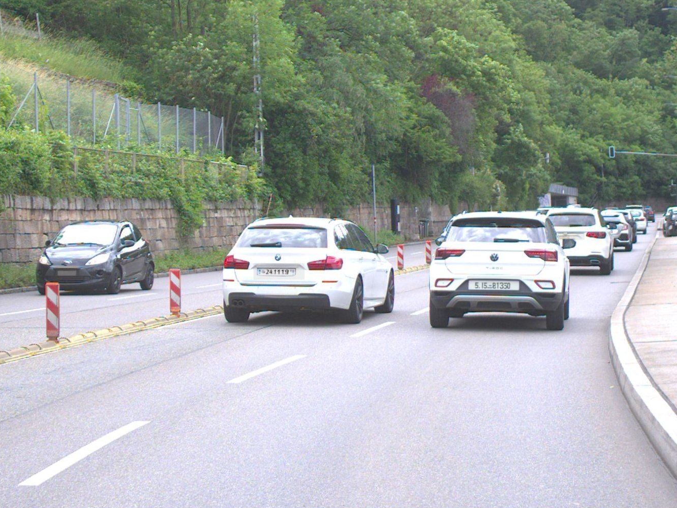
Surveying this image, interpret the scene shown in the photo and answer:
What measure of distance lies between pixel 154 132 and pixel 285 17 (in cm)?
1388

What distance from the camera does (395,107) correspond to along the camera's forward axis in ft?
262

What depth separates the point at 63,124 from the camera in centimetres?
4380

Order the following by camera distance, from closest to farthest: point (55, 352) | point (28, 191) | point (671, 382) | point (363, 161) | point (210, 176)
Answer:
point (671, 382) < point (55, 352) < point (28, 191) < point (210, 176) < point (363, 161)

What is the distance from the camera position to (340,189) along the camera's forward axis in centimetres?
6870

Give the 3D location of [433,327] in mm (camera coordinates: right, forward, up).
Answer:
(1287, 23727, -985)

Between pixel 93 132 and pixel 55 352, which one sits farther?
pixel 93 132

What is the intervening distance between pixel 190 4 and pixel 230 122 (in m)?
5.36

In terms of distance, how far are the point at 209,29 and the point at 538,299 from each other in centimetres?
4947

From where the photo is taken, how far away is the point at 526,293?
72.3 feet

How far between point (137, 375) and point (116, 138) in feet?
106

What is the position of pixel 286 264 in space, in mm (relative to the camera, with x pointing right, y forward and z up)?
(-672, 22735, -142)

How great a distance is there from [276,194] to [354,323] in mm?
39180

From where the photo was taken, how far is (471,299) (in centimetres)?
2219

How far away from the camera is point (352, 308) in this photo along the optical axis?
23024mm

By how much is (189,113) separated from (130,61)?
3.41m

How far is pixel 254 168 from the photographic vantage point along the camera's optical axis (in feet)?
190

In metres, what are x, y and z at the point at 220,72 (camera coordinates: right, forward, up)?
(-4.22, 62.63, 6.45)

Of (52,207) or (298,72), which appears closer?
(52,207)

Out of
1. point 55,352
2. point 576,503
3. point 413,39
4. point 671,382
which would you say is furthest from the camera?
point 413,39

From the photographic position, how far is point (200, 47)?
63.0 metres

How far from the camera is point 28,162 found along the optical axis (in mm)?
36121

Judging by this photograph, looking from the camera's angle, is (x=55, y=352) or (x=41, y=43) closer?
(x=55, y=352)
